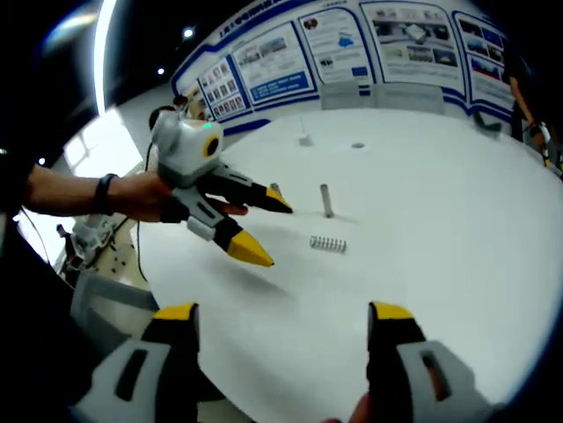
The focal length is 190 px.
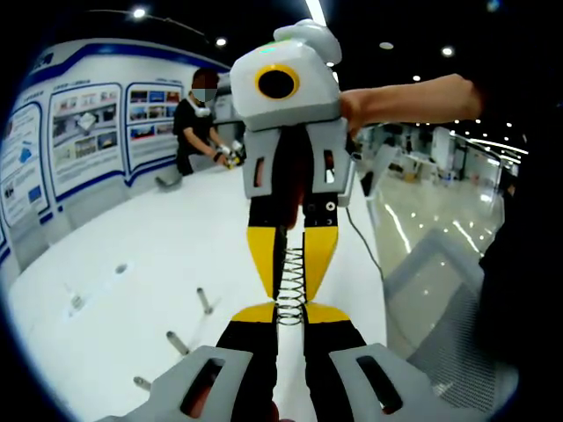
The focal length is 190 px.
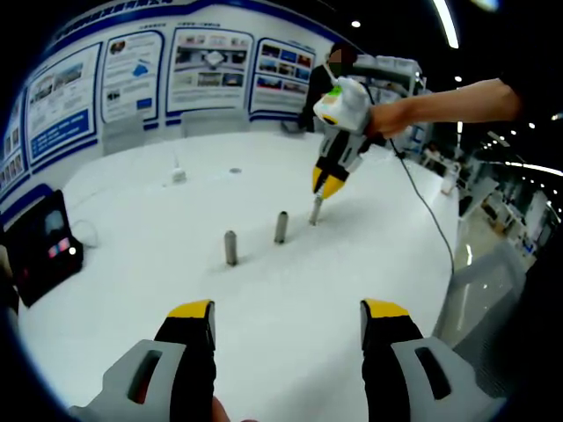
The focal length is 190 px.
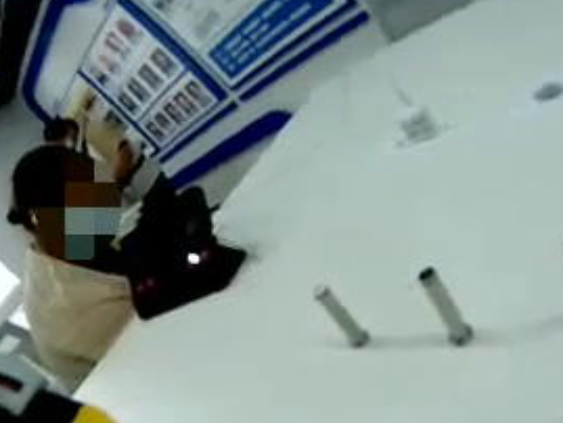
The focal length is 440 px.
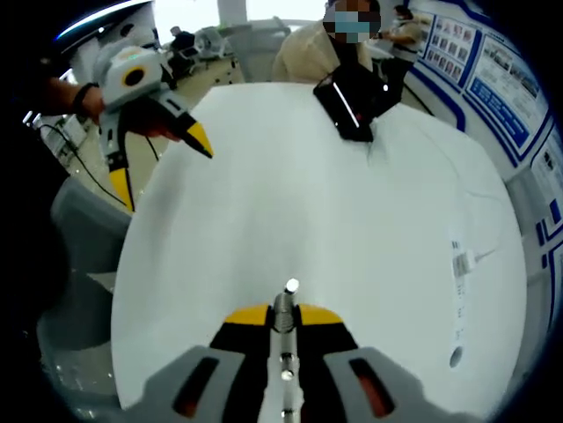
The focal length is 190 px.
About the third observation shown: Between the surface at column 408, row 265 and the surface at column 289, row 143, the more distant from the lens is the surface at column 289, row 143.
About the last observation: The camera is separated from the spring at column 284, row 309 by eleven centimetres.
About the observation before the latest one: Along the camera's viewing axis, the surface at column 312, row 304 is forty-one centimetres out.
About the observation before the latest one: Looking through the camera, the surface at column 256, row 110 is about two hundred ninety-nine centimetres away.
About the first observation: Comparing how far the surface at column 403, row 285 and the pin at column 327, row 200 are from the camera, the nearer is the surface at column 403, row 285.
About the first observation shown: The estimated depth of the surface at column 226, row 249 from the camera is seventeen centimetres.
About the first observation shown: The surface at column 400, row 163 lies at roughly thirty-five centimetres from the camera.
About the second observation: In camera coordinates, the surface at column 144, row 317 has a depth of twenty-three centimetres.
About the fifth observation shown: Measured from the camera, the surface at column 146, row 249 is twenty-three centimetres away.
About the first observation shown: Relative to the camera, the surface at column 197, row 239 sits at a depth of thirty-seven centimetres.
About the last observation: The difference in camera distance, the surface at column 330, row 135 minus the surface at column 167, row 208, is seven centimetres.
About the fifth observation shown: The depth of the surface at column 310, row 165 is twenty-nine centimetres.
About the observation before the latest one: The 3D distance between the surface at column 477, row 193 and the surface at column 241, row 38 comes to two hundred fifty-one centimetres.
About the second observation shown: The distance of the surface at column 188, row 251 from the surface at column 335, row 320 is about forty-four centimetres.
